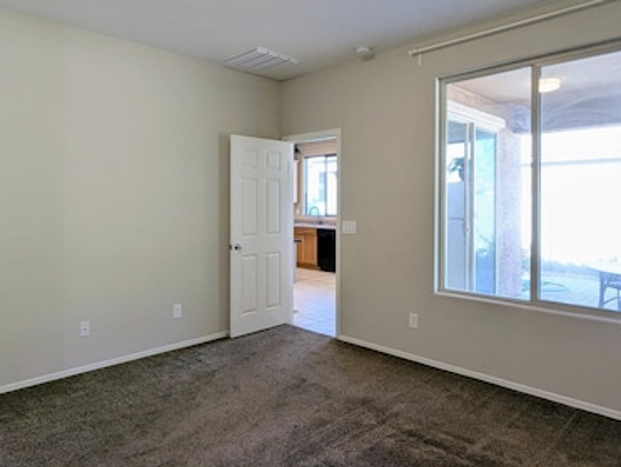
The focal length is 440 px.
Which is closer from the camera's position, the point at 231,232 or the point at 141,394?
the point at 141,394

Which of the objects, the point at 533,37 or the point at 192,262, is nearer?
the point at 533,37

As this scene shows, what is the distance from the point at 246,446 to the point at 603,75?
3.29 meters

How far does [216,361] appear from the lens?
397cm

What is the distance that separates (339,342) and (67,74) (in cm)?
336

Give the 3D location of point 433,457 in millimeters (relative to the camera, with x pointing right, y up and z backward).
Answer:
(658, -1182, -2482)

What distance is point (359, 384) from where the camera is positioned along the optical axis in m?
3.46

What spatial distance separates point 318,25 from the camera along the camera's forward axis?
3399mm

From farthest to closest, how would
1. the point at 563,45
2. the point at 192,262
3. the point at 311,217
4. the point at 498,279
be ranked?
the point at 311,217
the point at 192,262
the point at 498,279
the point at 563,45

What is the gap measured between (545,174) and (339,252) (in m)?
1.98

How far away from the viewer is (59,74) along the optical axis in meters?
3.42

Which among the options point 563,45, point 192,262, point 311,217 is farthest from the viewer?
point 311,217

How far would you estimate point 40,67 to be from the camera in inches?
131

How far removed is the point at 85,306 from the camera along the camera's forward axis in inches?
146

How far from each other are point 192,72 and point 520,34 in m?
2.91

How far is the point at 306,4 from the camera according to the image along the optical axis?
9.88 ft

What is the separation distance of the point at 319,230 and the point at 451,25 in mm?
5791

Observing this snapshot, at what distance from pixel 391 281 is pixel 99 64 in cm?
313

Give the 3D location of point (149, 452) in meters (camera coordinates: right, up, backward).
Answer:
(-0.87, -1.18, -2.56)

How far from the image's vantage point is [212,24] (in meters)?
3.38

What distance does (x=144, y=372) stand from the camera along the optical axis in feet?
12.2

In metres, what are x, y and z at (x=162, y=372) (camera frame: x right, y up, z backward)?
(-1.18, -1.10, -3.71)
